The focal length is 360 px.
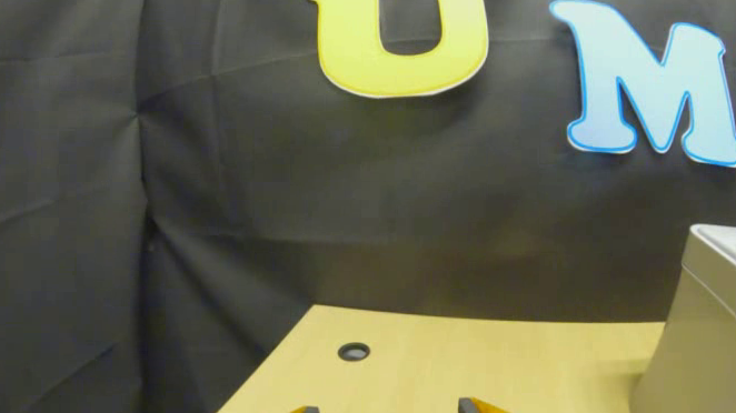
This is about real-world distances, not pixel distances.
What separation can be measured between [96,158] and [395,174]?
0.68 m

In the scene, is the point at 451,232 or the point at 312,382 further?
the point at 451,232

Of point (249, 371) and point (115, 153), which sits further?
point (249, 371)

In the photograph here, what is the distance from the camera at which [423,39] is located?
0.59 meters

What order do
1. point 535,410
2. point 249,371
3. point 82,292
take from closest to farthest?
point 535,410 < point 82,292 < point 249,371

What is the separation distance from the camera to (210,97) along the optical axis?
2.387ft

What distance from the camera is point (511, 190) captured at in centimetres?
58.8

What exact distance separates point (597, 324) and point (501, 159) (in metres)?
0.44

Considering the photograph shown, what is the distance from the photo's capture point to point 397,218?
657 millimetres

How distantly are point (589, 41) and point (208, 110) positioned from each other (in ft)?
2.62

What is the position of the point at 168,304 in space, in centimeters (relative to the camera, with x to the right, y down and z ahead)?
(-55.5, 28.7, 83.6)

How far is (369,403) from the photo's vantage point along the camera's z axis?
45.9cm

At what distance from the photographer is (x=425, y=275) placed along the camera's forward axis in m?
0.66

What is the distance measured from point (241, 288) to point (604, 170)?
2.708 feet

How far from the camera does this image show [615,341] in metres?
0.53

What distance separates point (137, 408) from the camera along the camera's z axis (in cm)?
64.2

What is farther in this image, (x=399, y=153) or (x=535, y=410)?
(x=399, y=153)

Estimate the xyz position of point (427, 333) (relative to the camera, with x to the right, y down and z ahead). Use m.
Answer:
(0.116, 0.280, 0.644)

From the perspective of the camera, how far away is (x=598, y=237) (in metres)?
0.55

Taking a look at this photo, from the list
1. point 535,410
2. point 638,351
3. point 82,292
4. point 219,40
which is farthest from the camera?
point 219,40

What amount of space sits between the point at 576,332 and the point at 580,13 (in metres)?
0.71

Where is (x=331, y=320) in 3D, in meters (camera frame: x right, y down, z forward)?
(-0.079, 0.272, 0.716)

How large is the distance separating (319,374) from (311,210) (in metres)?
0.36
